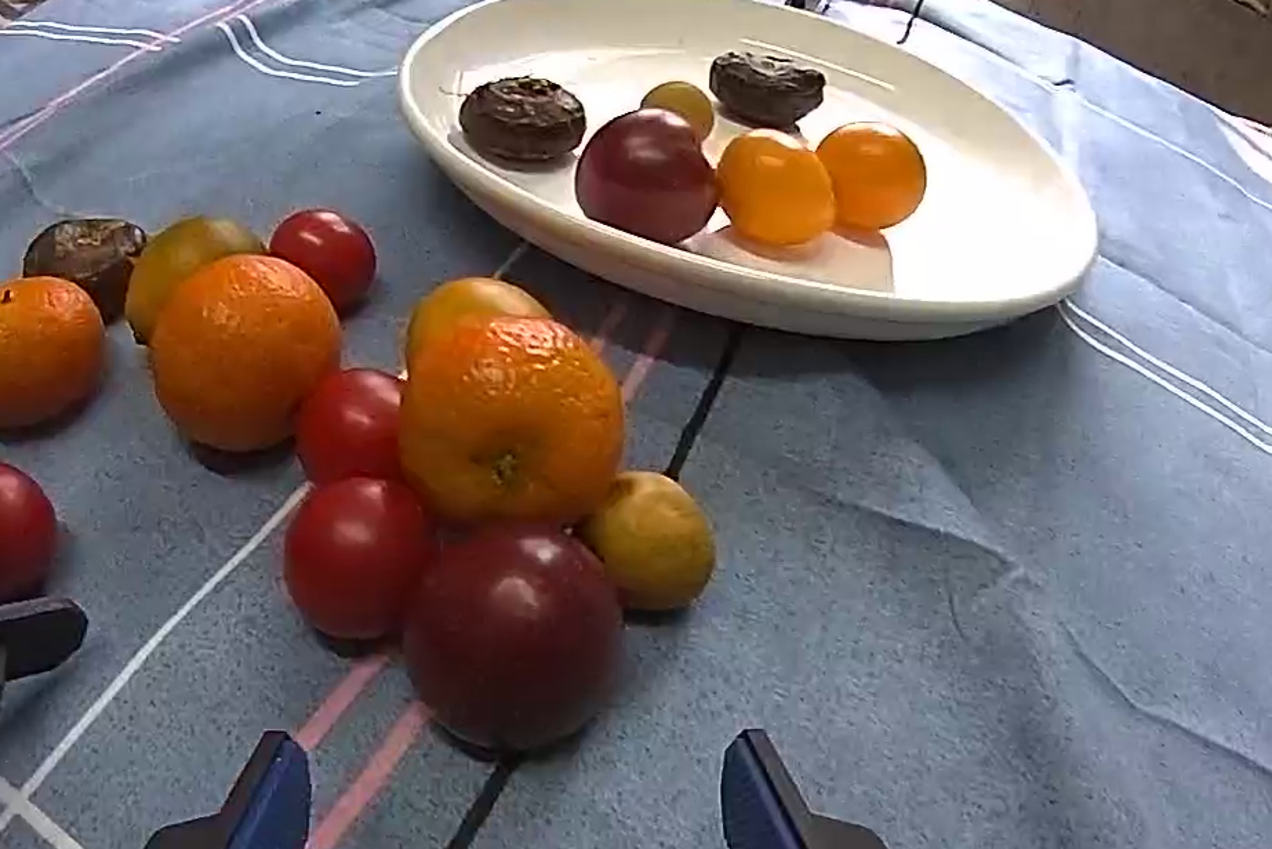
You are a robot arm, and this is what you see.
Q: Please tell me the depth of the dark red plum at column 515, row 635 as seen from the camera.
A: ~13.3 cm
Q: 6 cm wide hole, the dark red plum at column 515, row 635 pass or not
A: Yes
